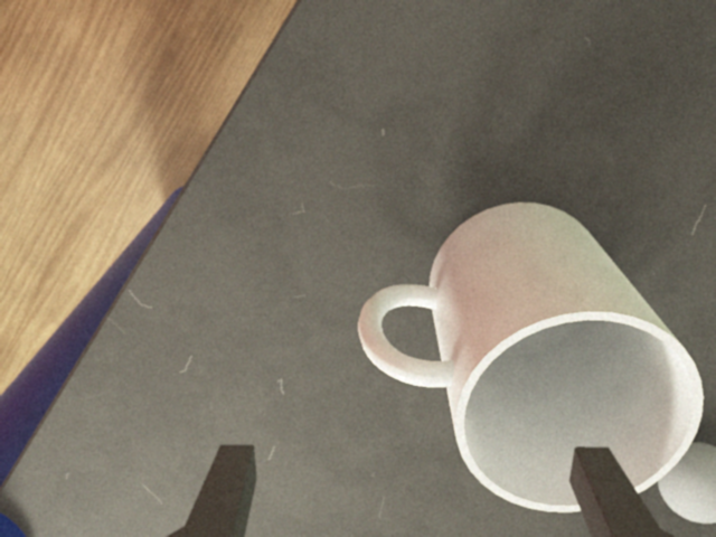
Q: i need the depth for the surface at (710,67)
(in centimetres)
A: 30.2 cm
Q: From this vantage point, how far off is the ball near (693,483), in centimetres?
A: 35.6 cm
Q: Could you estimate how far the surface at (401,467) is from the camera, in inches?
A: 15.7 in
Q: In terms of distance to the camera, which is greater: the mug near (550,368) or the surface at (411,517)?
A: The surface at (411,517)
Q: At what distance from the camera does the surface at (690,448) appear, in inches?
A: 14.5 in
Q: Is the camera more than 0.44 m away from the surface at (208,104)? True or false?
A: True
